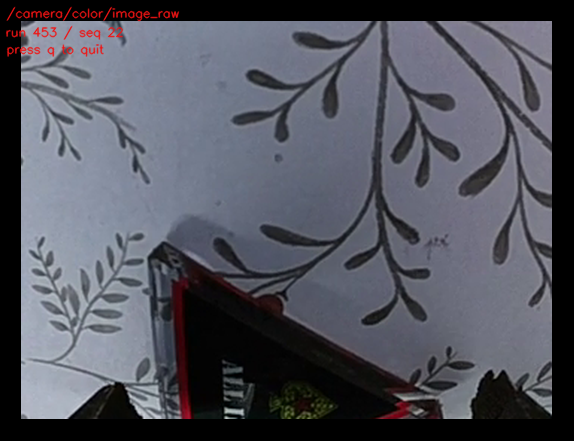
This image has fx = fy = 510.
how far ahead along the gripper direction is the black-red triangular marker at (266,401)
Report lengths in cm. For the fingertips to be even with the black-red triangular marker at (266,401), the arm must advance 0.6 cm.
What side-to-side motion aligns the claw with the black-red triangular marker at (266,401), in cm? In the left-right direction, the black-red triangular marker at (266,401) is displaced from the claw by 0.8 cm left.
